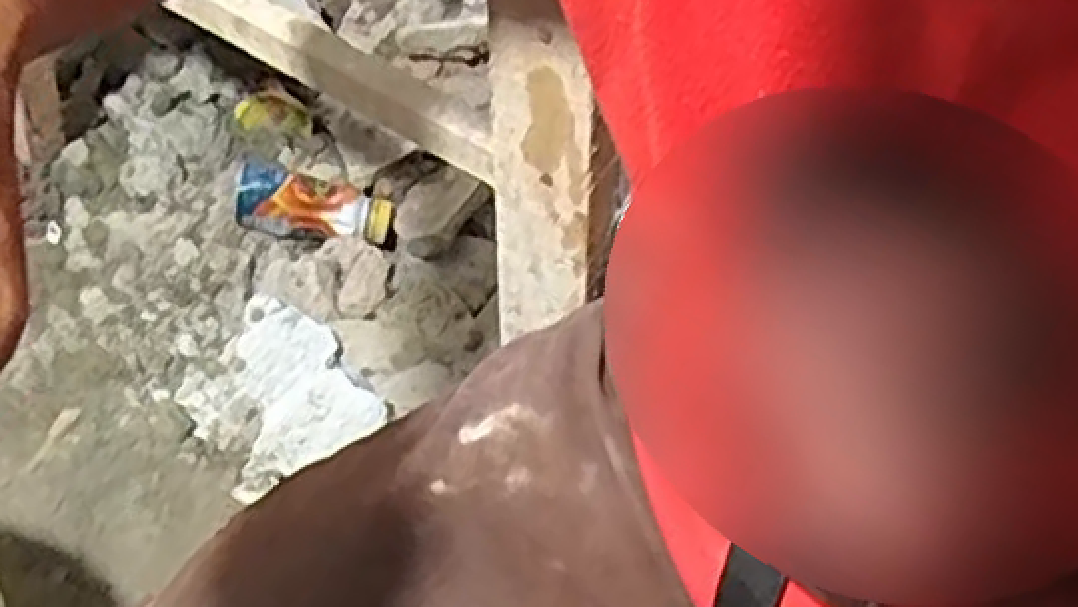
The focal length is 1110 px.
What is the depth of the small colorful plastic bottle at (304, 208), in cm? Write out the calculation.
Edge pixels: (235, 189), (395, 234)
Physical size ≈ 14.7 cm
Size in the image = √((395 − 235)² + (234 − 189)²) = 166 px
Depth = focal length × physical size ÷ size in the image = 1110 × 14.7 ÷ 166 = 98.3 cm
